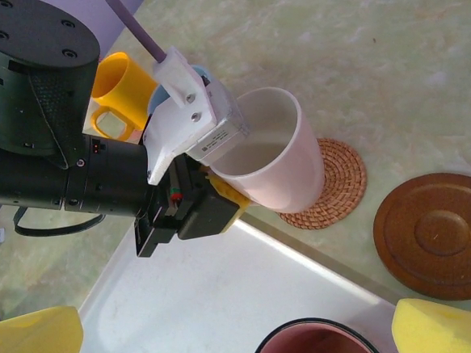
If the round woven coaster at (344,167) were knocked straight sideways toward the farther of the photo's left and right edges, which edge would it head for, left or right? left
If this photo were flipped horizontally, would the yellow mug appear on the right or left side of the gripper? right
Swiping the yellow mug away from the gripper: left or right, from the camera's view? left
